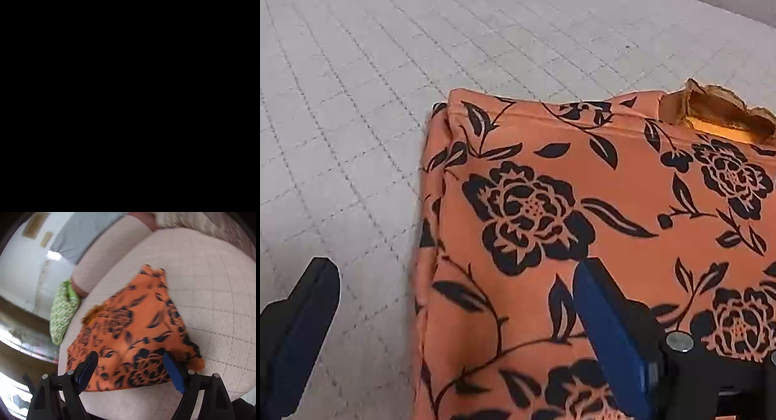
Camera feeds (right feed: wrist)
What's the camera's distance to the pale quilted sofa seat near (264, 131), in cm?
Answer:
The pale quilted sofa seat near (264, 131) sits about 26.1 centimetres away.
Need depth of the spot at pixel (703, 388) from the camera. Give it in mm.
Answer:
68 millimetres.
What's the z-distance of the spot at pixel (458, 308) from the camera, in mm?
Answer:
Estimated at 186 millimetres.
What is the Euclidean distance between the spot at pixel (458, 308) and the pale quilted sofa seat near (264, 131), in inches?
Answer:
My estimate is 8.5 inches.
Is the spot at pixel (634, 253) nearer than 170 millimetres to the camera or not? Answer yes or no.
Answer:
No
